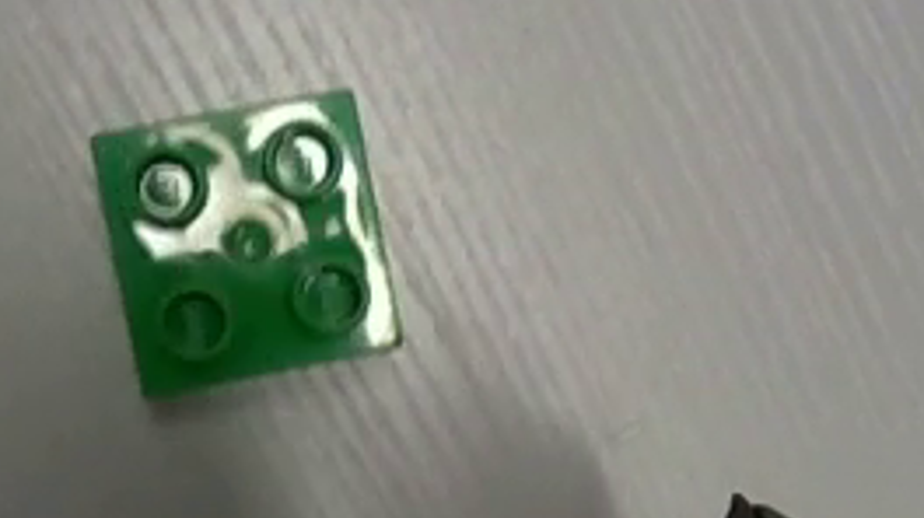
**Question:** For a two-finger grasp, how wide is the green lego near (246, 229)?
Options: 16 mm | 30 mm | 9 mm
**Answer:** 30 mm

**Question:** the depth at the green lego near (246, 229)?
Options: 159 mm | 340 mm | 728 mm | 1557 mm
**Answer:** 159 mm

